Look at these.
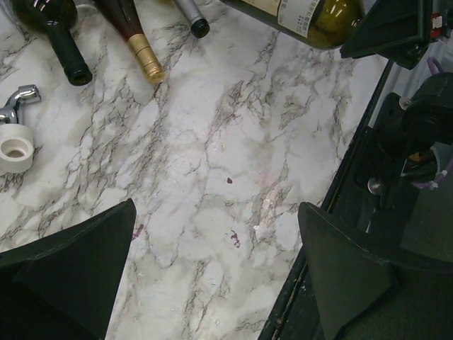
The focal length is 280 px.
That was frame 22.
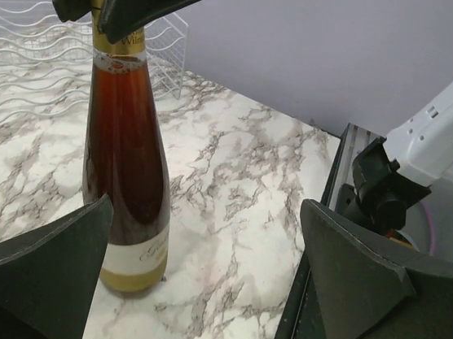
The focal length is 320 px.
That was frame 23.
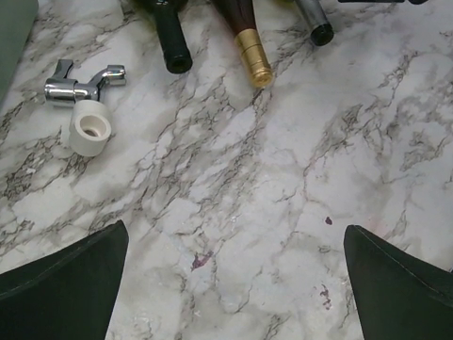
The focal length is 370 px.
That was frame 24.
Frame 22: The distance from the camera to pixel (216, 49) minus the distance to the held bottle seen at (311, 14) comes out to 14.8 cm.
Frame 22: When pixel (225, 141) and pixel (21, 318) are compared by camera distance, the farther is pixel (225, 141).
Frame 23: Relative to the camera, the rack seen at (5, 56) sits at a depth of 60.5 cm.
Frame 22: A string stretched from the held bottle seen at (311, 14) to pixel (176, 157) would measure 24.7 cm.
